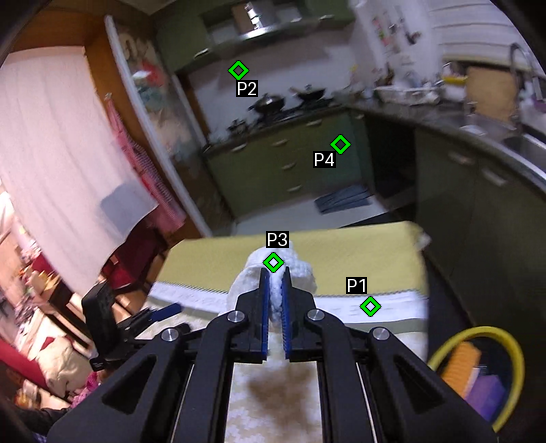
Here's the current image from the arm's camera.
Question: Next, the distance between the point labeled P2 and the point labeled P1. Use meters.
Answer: 2.228 meters

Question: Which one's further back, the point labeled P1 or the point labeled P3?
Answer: the point labeled P1

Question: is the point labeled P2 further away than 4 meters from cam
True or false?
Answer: false

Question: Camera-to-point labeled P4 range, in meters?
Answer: 1.634 meters

